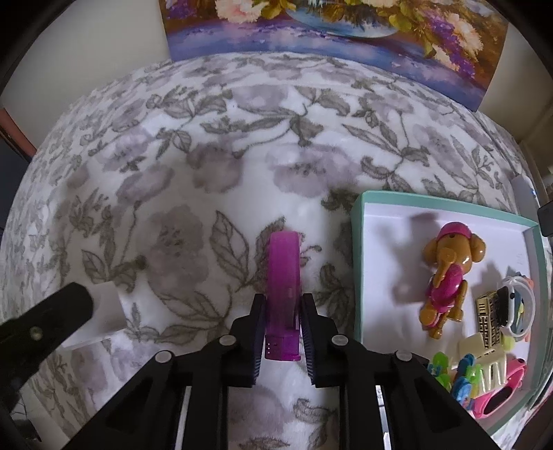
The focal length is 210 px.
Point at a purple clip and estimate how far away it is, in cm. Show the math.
Pixel: (283, 268)
Endpoints: (266, 295), (300, 296)
Span in the image = sqrt((300 - 266)**2 + (296 - 295)**2) = 34 px
Actual span ~ 1.9 cm
Distance from the camera = focal length * actual span / span in the image = 210 * 1.9 / 34 = 11.7 cm
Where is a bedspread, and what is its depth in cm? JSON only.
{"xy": [160, 188], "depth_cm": 16.5}
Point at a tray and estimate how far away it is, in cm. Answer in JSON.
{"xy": [392, 225], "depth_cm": 14.6}
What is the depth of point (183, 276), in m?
0.14
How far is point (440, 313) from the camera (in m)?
0.11
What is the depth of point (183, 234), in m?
0.15
